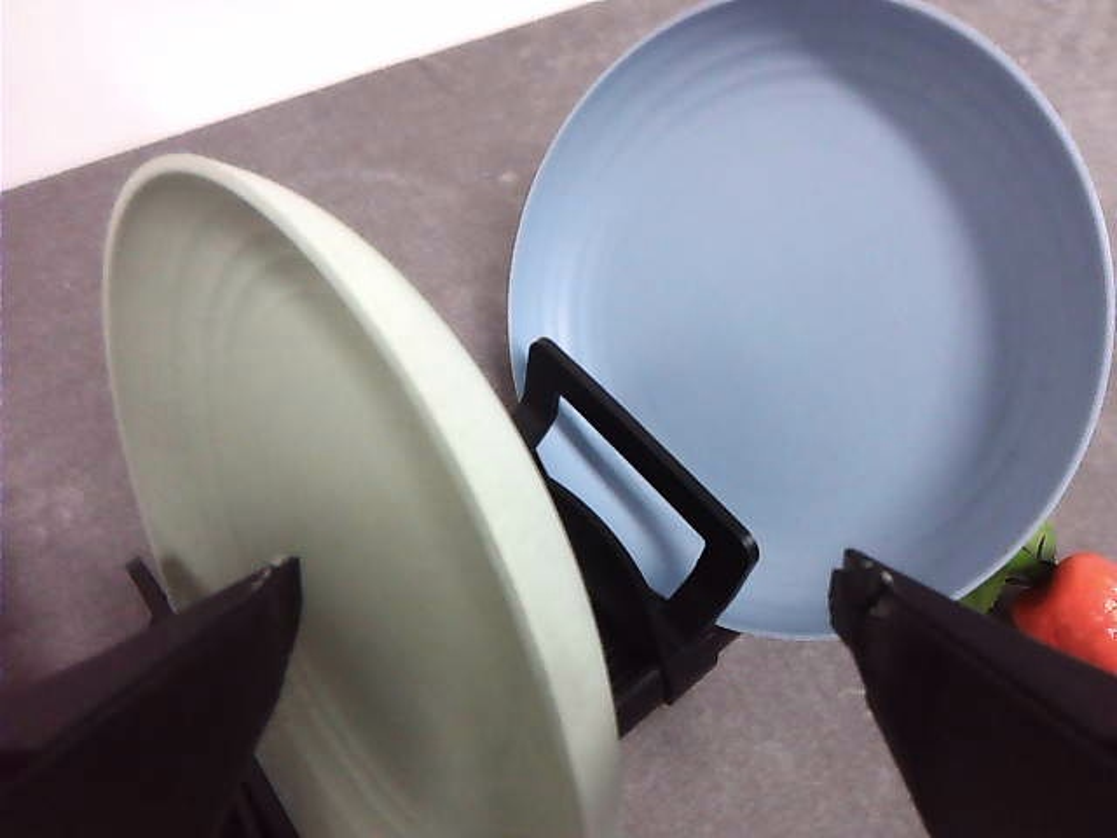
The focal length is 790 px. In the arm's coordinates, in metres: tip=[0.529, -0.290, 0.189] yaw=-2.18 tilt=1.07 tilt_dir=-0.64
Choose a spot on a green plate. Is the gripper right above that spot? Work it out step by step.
Green plate: at (351, 507)
Where the gripper would land: (570, 580)
Offset right in the picture: about -0.048 m
Offset up in the picture: about 0.037 m
Picture right, in the arm's axes = (cos(yaw), sin(yaw)) = (cos(-2.18), sin(-2.18)) = (-0.572, -0.820)
Picture up, in the arm's axes = (-sin(yaw), cos(yaw)) = (0.820, -0.572)
Move = offset right * picture right + offset up * picture up = -0.048 * (-0.572, -0.820) + 0.037 * (0.820, -0.572) = (0.058, 0.018) m
New position = tip + move = (0.529, -0.290) + (0.058, 0.018) = (0.587, -0.272) m
Distance to move = sqrt(0.058^2 + 0.018^2) = 0.061 m
Lined up (within 0.02 m)? 0.061 >= 0.02, so no
